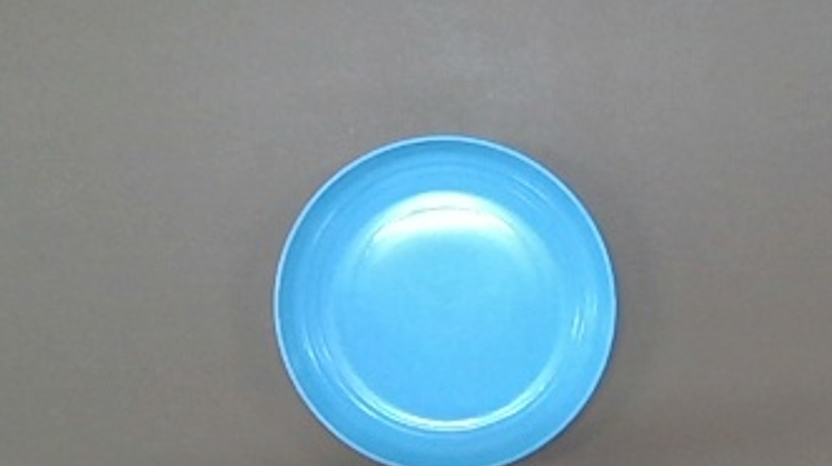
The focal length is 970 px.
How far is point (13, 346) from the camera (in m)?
0.59
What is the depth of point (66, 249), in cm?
58.2
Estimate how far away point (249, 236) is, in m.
0.58
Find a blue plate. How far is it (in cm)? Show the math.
Position in the image: (442, 291)
Edges: (274, 306), (615, 306)
Size in the image = 615 - 274 = 341 px
Physical size: about 19.9 cm
Depth = focal length * physical size / size in the image = 970 * 19.9 / 341 = 56.6 cm
